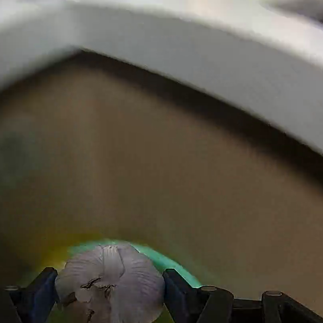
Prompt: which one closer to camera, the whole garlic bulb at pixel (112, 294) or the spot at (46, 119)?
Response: That's the whole garlic bulb at pixel (112, 294).

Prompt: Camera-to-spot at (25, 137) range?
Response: About 311 mm.

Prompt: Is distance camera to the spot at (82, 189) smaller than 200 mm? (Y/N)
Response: N

